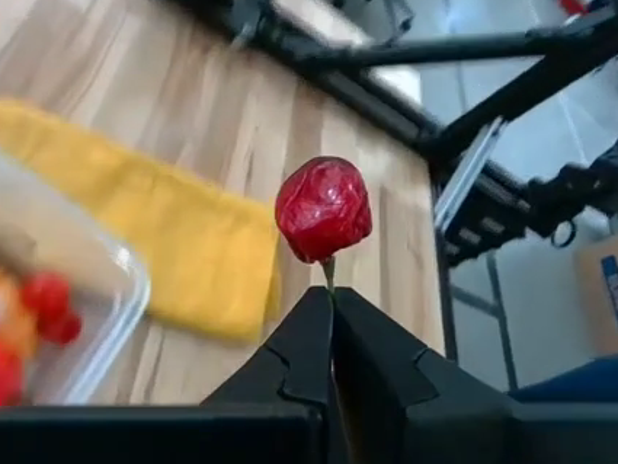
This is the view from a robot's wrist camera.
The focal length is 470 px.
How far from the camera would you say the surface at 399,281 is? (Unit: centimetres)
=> 51.9
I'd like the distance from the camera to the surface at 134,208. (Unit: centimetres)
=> 34.5
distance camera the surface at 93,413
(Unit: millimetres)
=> 34
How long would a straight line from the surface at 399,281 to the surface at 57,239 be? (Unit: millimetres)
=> 359
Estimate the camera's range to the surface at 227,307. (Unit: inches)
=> 14.0
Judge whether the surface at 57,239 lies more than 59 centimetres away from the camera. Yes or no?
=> no
